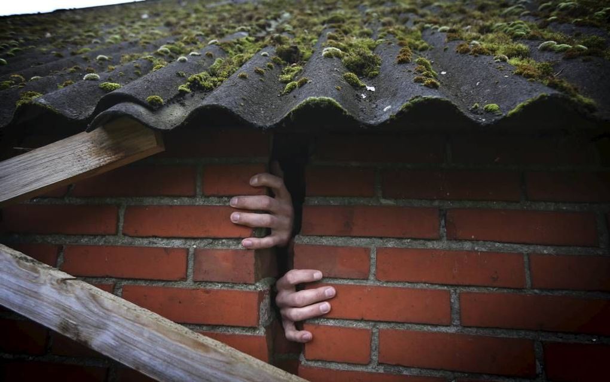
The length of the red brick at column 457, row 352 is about 0.223 m.
